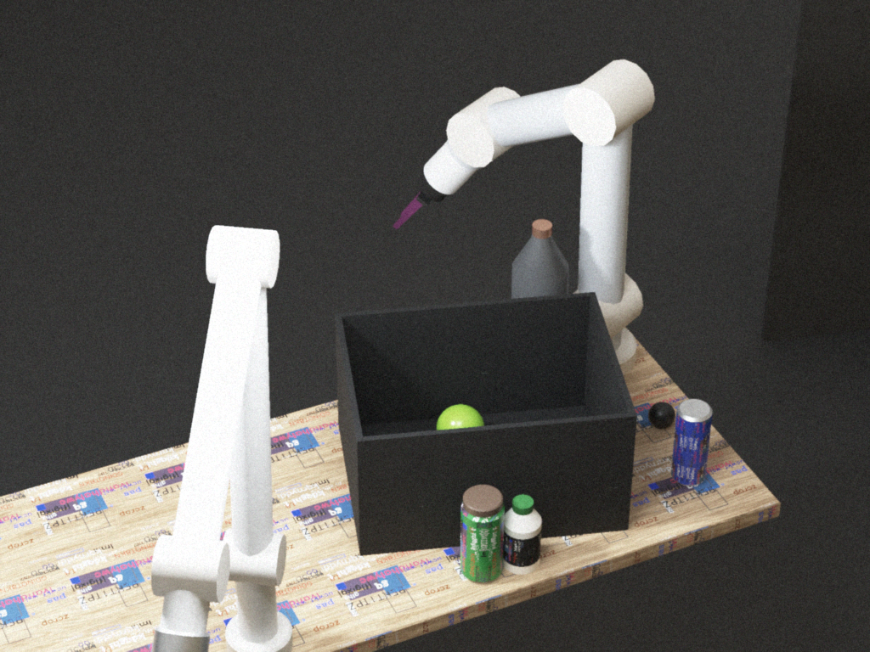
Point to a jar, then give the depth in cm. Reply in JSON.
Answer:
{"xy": [482, 533], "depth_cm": 302.6}

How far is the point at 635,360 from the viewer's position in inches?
137.22

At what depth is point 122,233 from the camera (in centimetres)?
511.7

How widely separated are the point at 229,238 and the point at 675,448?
91.9 cm

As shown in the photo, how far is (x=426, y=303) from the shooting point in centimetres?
489.7

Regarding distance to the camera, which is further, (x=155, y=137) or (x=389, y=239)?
(x=155, y=137)

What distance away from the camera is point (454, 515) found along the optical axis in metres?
3.114

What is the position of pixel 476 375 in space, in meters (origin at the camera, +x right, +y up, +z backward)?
(0.064, -0.077, -3.339)

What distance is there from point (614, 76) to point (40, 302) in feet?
6.874

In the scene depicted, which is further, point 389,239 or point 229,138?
point 229,138

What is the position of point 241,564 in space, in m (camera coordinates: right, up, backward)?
(-0.257, -0.317, -2.852)

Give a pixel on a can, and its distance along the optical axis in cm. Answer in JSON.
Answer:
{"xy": [691, 441], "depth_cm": 320.2}

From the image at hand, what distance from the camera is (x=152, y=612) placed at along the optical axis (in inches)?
119.81

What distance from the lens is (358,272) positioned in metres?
4.994

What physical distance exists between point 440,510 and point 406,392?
0.291m

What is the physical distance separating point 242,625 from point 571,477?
52.4 cm

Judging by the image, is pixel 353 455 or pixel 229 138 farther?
pixel 229 138

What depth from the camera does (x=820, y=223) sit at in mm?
4612

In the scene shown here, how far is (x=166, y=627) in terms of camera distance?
8.021 feet
